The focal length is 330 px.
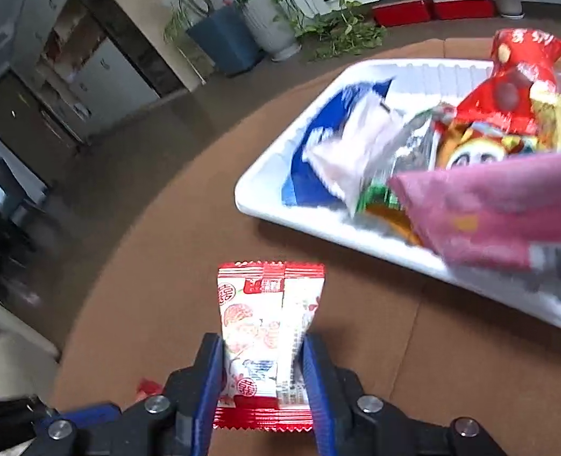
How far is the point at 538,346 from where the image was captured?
0.118m

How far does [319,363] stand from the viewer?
97 mm

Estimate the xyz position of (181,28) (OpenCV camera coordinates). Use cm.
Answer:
(-79.6, -171.0, 231.7)

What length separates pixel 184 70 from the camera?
105.41 inches

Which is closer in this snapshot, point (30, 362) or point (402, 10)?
point (30, 362)

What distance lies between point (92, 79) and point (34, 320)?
111.52 inches

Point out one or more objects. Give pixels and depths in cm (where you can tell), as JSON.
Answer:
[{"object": "pink packet", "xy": [530, 220]}, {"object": "red bag", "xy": [513, 75]}, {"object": "red-and-white candy packet", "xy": [269, 333], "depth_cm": 11.9}, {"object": "blue packet", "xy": [305, 184]}]

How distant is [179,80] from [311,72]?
5.287 ft

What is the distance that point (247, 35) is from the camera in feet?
7.028

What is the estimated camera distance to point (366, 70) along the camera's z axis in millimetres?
303

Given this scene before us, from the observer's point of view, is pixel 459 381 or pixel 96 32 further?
pixel 96 32

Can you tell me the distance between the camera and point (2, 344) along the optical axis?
0.873 m

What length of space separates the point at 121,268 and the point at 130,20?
2.985 meters

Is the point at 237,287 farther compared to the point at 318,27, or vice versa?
the point at 318,27

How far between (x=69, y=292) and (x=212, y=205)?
6.014ft

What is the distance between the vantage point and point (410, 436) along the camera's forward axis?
0.061 m

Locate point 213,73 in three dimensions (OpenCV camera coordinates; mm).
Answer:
(-600, -1451, 2779)

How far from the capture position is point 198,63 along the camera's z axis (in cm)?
264.7
